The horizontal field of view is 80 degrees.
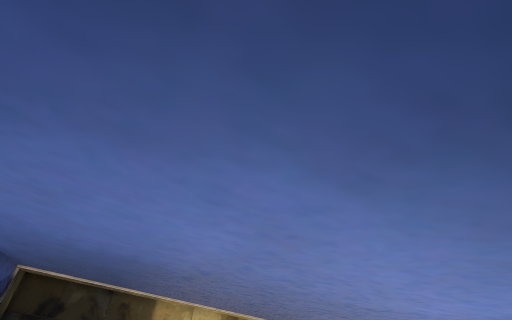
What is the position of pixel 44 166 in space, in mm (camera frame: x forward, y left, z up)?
(322, 222, -7)

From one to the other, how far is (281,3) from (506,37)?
9.4 cm

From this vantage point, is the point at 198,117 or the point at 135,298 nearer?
the point at 198,117

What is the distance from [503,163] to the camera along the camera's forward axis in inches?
7.72

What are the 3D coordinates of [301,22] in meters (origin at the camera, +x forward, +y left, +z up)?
(0.135, -0.020, 0.061)

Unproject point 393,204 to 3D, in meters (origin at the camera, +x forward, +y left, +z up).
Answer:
(0.269, -0.121, -0.039)

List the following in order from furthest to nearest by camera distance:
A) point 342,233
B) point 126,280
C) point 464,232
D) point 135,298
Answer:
point 135,298 > point 126,280 > point 342,233 > point 464,232

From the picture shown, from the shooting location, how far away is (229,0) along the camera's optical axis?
13.2 cm

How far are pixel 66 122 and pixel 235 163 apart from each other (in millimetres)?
136

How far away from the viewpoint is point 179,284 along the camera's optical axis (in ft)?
3.153

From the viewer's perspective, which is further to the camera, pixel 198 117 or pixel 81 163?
pixel 81 163

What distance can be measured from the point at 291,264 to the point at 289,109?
387 mm

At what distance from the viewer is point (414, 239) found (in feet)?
1.082

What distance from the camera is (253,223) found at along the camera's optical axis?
36.9cm

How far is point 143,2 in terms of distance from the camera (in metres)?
0.139

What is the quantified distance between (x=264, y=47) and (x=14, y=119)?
22.4cm

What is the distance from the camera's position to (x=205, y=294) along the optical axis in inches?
42.50

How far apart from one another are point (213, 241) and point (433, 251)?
0.962 ft

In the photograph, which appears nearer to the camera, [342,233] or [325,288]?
[342,233]

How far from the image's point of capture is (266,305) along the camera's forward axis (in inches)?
42.03

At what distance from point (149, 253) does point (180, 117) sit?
496 mm

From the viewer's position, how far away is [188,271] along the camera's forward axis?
73.1 cm

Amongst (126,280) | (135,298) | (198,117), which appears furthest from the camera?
(135,298)
